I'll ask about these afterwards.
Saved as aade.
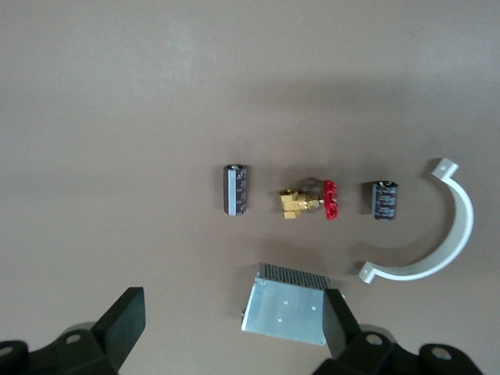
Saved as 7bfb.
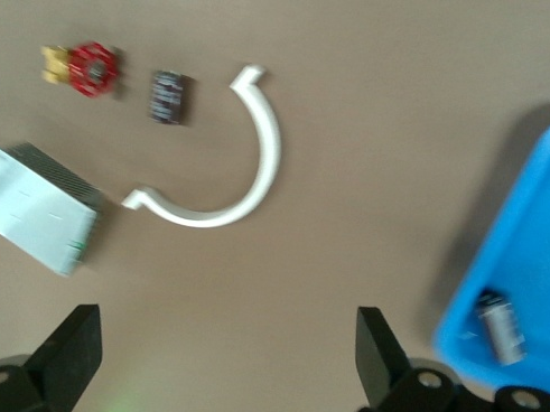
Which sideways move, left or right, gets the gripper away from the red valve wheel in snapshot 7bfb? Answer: right
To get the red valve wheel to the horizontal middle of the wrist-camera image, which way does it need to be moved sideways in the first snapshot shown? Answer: left
